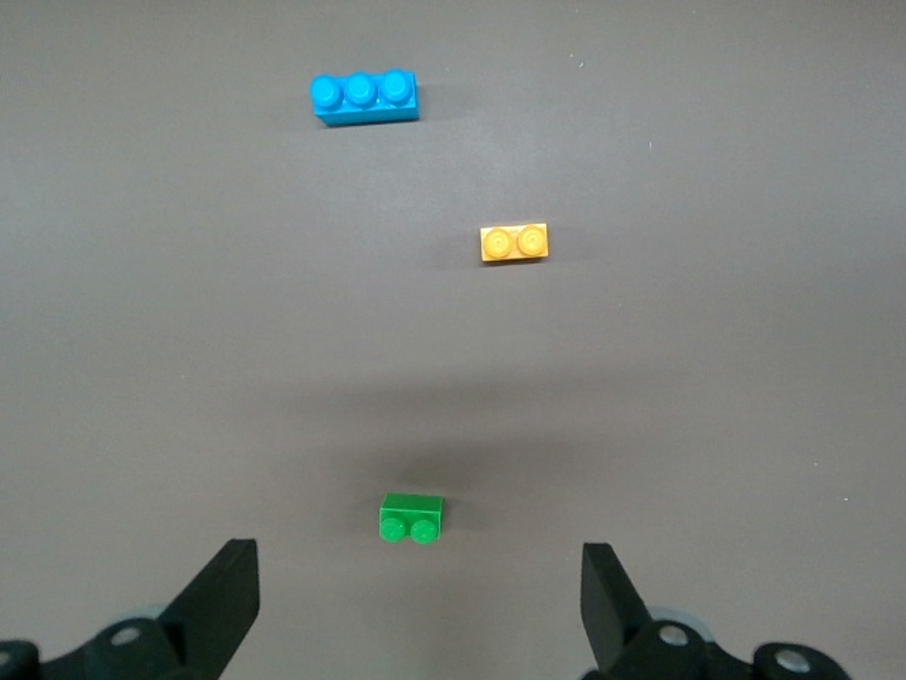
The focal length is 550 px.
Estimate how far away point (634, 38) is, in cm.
52.0
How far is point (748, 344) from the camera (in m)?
0.56
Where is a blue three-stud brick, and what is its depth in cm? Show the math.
Position in the image: (360, 98)
Edges: (312, 102), (416, 93)
Size in the image = sqrt((416 - 312)^2 + (102 - 93)^2) = 104 px
Real size ≈ 9.4 cm
Depth = focal length * real size / size in the image = 550 * 9.4 / 104 = 49.7 cm
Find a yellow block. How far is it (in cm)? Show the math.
Position in the image: (524, 241)
Edges: (482, 245), (547, 240)
Size in the image = sqrt((547 - 482)^2 + (245 - 240)^2) = 65 px
Real size ≈ 6.1 cm
Depth = focal length * real size / size in the image = 550 * 6.1 / 65 = 51.6 cm
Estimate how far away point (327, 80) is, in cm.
48.5
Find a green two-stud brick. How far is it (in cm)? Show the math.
Position in the image: (411, 516)
Edges: (379, 517), (440, 520)
Size in the image = sqrt((440 - 379)^2 + (520 - 517)^2) = 61 px
Real size ≈ 6.3 cm
Depth = focal length * real size / size in the image = 550 * 6.3 / 61 = 56.8 cm
